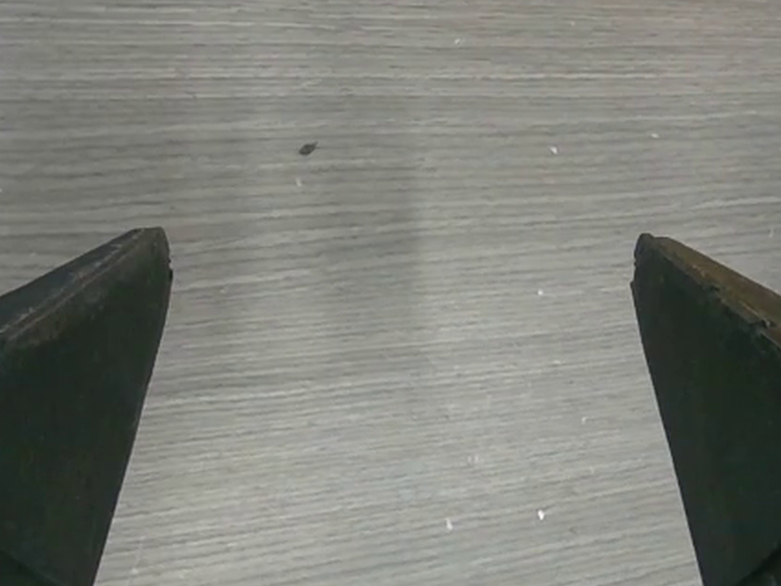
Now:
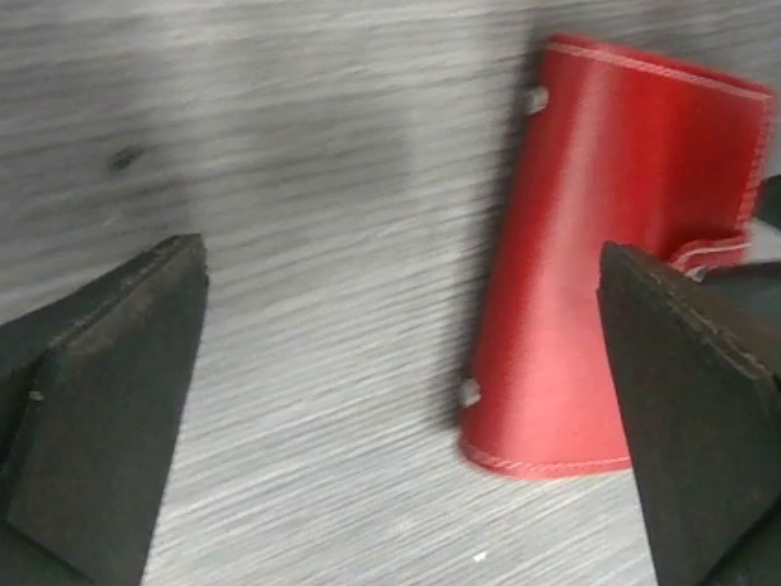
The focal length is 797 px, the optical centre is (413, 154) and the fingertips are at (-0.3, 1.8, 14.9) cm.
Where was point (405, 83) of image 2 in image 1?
[471, 129]
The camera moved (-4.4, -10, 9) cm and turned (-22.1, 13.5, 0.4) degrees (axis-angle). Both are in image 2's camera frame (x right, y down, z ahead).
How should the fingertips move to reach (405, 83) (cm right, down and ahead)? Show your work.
Same point in image 1: (471, 129)
Lens distortion: small
With the camera's turn undone = (471, 129) rotated by (22.1, -13.5, -0.4) degrees = (275, -203)
Shift in y = -203 − 83 = -286 px
Pixels from centre = -203 − 154 = -357 px
Depth = (focal length × move down − pixels from centre × move ahead) / shift = (797 × (-10) − (-357) × 9) / (-286) = (-7970 − (-3213)) / (-286) = -4757 / (-286) = 16.6 cm
Right of the camera = (x − centre x) × depth / focal length = (405 − 413) × 16.6 / 797 = -0.2 cm
Down from the camera = (y − centre y) × depth / focal length = (83 − 154) × 16.6 / 797 = -1.5 cm
Offset = (right, down, depth) − fingertips = (-0.2, -1.5, 16.6) − (-0.3, 1.8, 14.9) = (0.1, -3.3, 1.7) cm
Between the fingers? no
